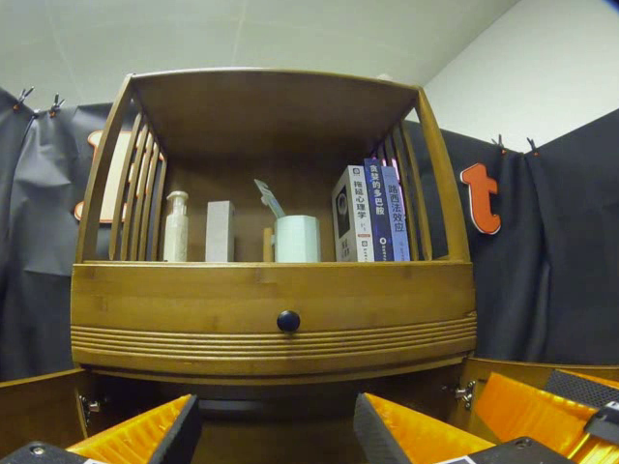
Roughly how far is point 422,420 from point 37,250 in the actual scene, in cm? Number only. 79.7
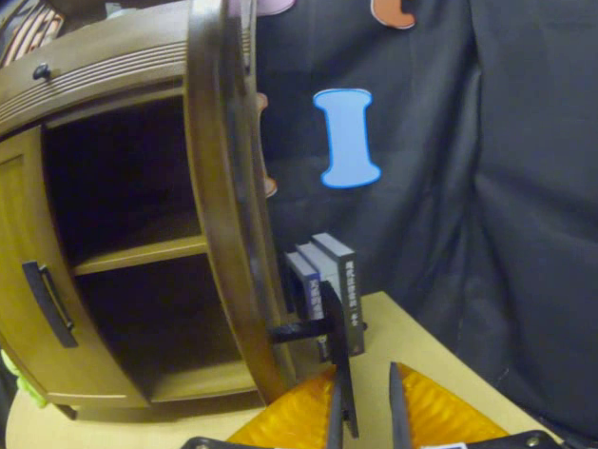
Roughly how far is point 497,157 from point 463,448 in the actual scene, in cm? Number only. 88.3
